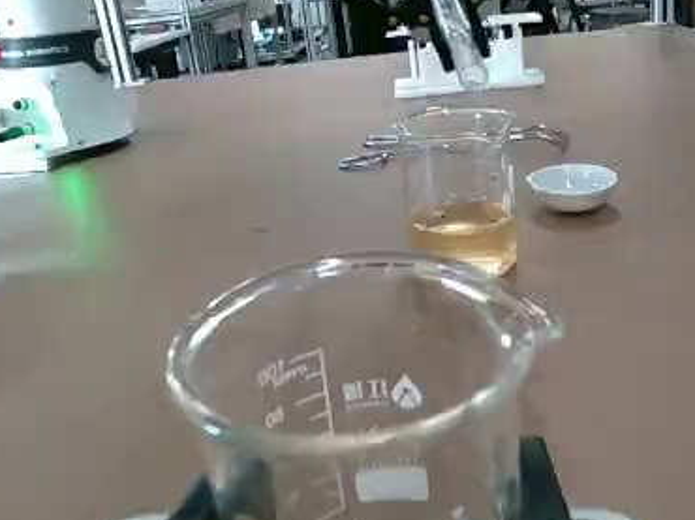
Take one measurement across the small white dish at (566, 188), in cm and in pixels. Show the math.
Real size ≈ 6.0 cm
Opposite edges: (532, 188), (613, 188)
Size in the image = 613 - 532 = 81 px
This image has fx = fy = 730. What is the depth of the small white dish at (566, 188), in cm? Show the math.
Depth = focal length · real size / size in the image = 730 · 6.0 / 81 = 54.1 cm
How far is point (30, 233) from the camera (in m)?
0.647
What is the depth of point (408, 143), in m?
0.452
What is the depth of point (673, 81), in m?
0.980
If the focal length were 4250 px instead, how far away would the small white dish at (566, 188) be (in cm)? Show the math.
Depth = focal length · real size / size in the image = 4250 · 6.0 / 81 = 314.8 cm
